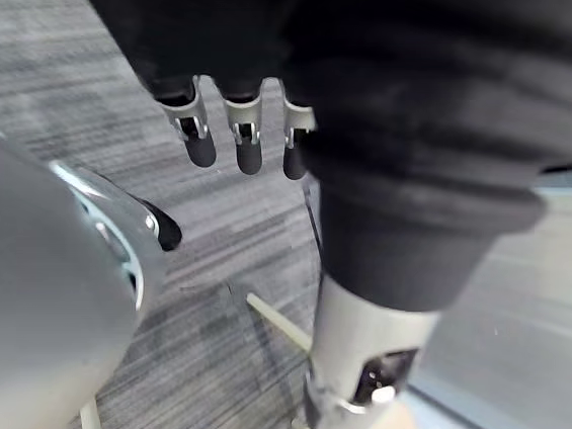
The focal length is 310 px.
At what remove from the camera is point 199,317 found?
647mm

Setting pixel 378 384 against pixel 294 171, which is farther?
pixel 294 171

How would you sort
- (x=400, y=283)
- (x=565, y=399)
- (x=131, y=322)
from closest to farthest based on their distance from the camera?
(x=400, y=283) → (x=131, y=322) → (x=565, y=399)

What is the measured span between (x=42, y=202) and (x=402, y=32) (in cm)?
11.9

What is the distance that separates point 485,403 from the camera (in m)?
0.543

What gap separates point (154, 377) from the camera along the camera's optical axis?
0.607 m

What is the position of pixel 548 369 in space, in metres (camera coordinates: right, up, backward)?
(0.369, -0.219, -0.423)

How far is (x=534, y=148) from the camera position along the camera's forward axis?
0.152ft

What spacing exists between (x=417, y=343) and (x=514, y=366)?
1.790ft

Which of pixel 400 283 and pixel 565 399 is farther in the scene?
pixel 565 399

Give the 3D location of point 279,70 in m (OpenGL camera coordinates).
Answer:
(-0.001, 0.031, -0.067)

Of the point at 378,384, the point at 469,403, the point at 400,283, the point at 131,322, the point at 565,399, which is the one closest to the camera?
the point at 400,283

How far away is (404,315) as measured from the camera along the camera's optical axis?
0.219ft

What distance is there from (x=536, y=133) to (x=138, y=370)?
712 millimetres

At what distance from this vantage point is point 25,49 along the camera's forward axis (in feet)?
1.550

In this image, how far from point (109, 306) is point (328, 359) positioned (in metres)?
0.093

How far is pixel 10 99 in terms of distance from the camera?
0.468 meters

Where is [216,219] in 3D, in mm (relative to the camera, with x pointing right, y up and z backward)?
(-149, -11, -648)

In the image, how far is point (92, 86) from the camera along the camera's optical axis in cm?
51.8

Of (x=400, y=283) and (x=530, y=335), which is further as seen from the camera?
(x=530, y=335)

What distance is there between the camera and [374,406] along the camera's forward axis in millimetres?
90

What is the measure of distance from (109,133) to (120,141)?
0.021 metres

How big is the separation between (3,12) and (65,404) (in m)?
0.622
